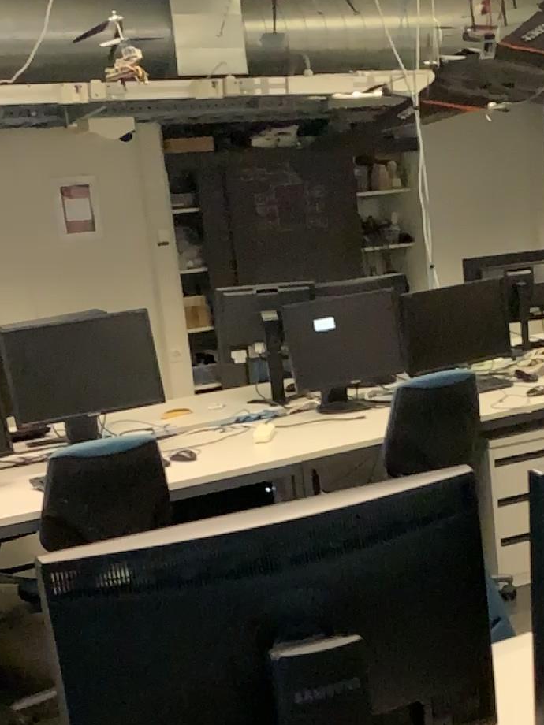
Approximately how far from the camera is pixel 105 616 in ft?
4.62

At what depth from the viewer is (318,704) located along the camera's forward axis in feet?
4.54

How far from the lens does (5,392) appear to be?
451 centimetres

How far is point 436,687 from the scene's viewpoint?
1.57 meters

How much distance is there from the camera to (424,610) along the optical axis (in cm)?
155

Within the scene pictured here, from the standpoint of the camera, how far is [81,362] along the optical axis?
4.61 m

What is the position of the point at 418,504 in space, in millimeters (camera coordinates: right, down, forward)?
(182, 177, 1546)

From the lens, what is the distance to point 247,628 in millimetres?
1456

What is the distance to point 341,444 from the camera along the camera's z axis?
4628mm

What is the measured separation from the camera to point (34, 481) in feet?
13.6
